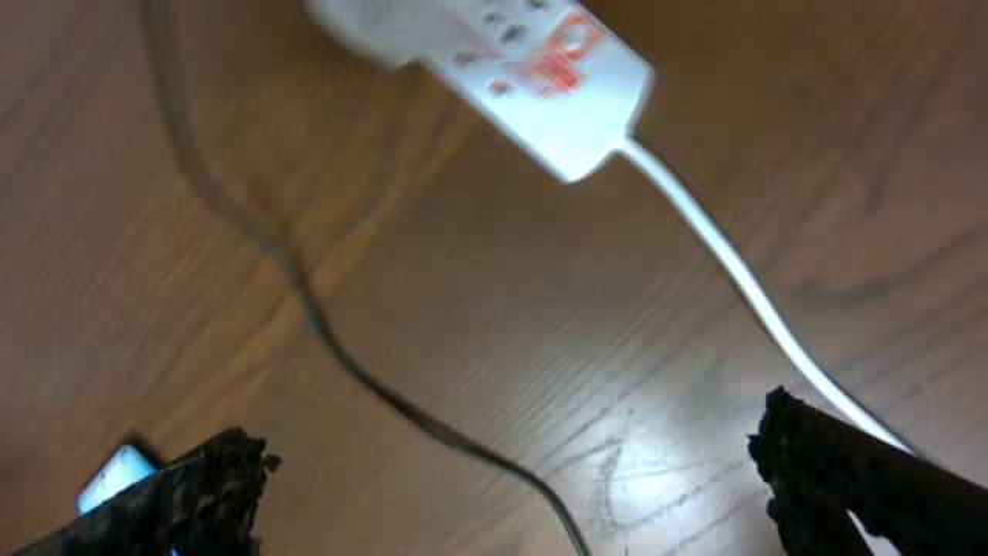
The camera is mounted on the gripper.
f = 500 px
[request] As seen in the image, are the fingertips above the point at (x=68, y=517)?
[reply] Yes.
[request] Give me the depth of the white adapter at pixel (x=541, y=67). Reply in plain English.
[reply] Roughly 23.6 cm from the viewpoint.
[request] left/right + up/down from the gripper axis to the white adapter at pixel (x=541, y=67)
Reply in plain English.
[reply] It's 2.3 cm right and 6.3 cm up in the gripper's frame.
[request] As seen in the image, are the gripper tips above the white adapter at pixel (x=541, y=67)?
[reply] No.
